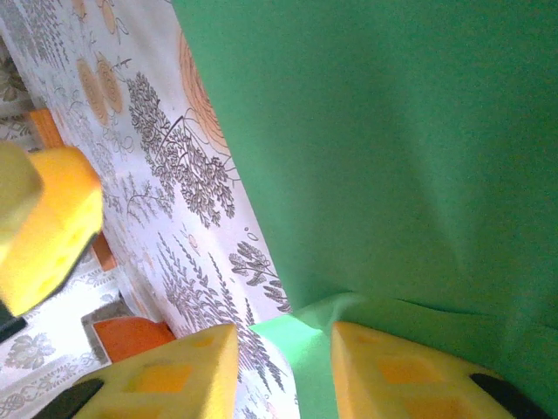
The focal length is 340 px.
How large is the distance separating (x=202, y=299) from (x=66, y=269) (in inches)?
3.29

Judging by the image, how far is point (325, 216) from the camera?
0.271 ft

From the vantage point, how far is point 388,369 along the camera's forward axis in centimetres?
6.8

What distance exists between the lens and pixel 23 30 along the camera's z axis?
0.988ft

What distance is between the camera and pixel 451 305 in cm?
6.4

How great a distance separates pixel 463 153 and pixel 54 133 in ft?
1.467

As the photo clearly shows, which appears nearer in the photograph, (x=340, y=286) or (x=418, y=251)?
(x=418, y=251)

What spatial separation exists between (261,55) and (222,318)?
142 millimetres

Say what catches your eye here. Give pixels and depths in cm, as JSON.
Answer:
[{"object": "orange sheet", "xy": [131, 336], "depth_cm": 30.4}]

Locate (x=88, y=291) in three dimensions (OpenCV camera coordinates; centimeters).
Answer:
(-35.3, 15.1, 61.7)

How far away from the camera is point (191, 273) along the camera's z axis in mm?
194

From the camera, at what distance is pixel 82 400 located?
0.057 meters

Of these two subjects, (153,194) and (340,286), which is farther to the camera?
(153,194)

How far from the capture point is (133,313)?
1.841ft

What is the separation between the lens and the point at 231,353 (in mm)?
83

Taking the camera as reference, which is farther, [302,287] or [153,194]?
[153,194]

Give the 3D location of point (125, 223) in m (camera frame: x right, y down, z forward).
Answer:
(-0.131, 0.012, 0.286)

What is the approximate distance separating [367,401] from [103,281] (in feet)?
2.209
